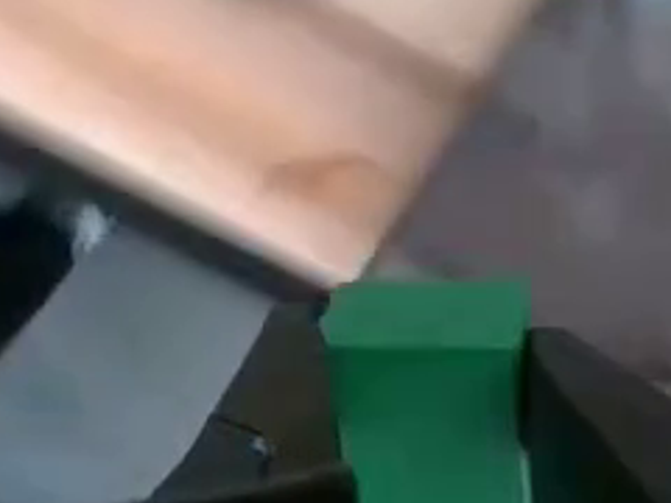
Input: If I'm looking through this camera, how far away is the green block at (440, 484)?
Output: 111 mm
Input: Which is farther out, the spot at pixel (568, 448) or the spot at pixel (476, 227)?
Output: The spot at pixel (476, 227)
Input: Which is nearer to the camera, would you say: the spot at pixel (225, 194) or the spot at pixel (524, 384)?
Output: The spot at pixel (524, 384)
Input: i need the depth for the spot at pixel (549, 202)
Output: 289 mm
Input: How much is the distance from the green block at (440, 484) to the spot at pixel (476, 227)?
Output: 196 mm
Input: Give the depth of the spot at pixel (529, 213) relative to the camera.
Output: 293 mm
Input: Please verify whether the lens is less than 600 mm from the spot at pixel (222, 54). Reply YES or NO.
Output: YES
